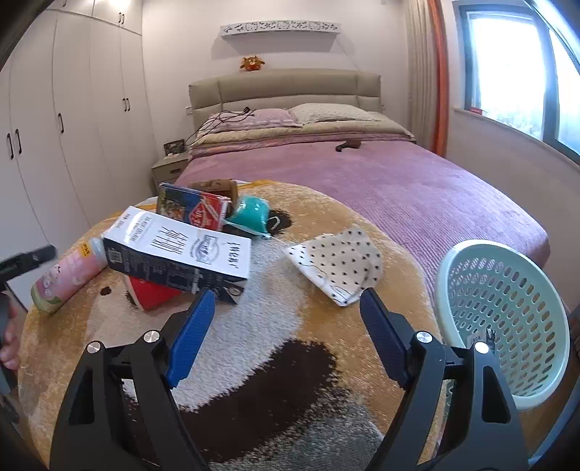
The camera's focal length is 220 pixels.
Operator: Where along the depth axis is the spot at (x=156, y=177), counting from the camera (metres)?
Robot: Depth: 1.77 meters.
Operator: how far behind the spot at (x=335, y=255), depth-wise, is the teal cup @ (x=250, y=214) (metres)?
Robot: Looks like 0.04 meters.
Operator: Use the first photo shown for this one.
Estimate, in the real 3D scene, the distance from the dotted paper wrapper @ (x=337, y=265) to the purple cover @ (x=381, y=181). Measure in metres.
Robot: That's roughly 0.77 meters.
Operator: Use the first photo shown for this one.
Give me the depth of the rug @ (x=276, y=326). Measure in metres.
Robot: Around 0.17 meters.
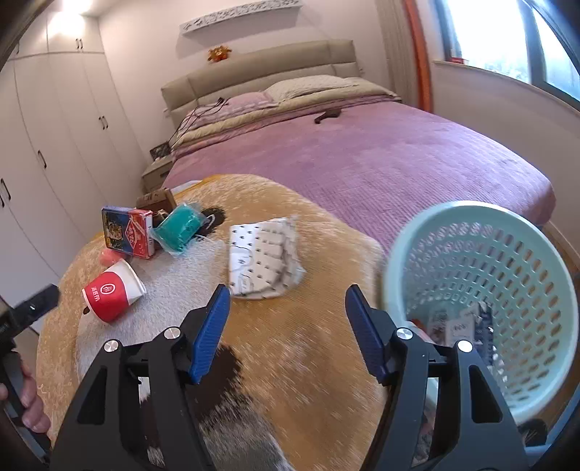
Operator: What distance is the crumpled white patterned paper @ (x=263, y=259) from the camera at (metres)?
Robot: Around 0.19 meters.
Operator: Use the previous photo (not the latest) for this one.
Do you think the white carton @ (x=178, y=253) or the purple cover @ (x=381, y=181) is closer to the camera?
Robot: Should be the white carton.
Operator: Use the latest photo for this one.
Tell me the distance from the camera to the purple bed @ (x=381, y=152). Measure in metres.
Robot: 0.73 meters from the camera.
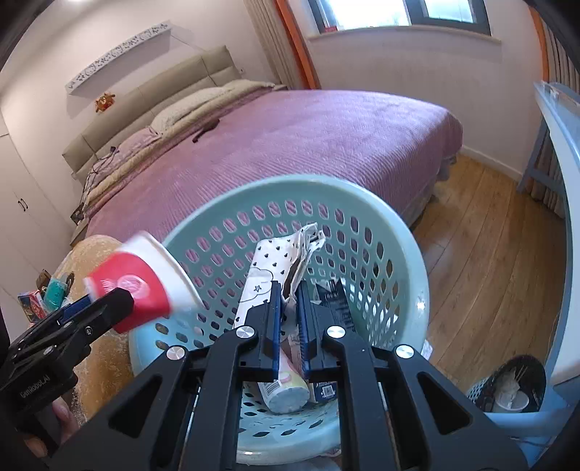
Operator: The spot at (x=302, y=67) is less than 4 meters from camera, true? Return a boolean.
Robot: True
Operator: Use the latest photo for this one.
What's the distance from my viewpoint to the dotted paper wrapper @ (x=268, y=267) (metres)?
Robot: Roughly 0.14 meters.
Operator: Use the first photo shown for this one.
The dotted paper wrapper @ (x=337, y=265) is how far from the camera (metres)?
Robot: I'd say 0.21 meters.
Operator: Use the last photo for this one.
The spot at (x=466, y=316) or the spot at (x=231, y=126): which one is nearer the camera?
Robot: It looks like the spot at (x=466, y=316) is nearer.
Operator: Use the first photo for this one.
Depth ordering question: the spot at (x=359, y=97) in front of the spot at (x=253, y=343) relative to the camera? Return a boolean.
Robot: False
